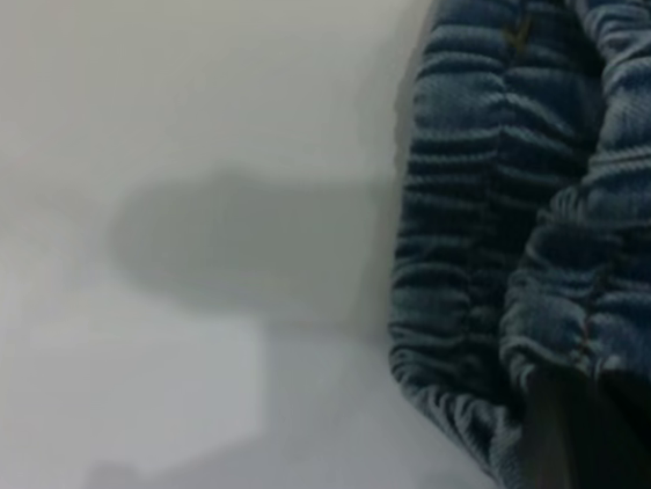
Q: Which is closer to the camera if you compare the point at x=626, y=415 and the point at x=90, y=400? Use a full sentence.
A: Depth-wise, of the point at x=626, y=415 and the point at x=90, y=400, the nearer is the point at x=626, y=415.
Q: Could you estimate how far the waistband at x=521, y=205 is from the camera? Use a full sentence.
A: In this image, the depth of the waistband at x=521, y=205 is roughly 16.0 centimetres.
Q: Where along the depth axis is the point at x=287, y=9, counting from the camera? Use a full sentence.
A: The camera sees the point at x=287, y=9 at a depth of 17.9 centimetres.
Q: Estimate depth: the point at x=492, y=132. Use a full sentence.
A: The distance between the lens and the point at x=492, y=132 is 15.9 centimetres.
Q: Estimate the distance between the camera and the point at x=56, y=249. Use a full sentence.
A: Looking through the camera, the point at x=56, y=249 is about 18.0 centimetres away.
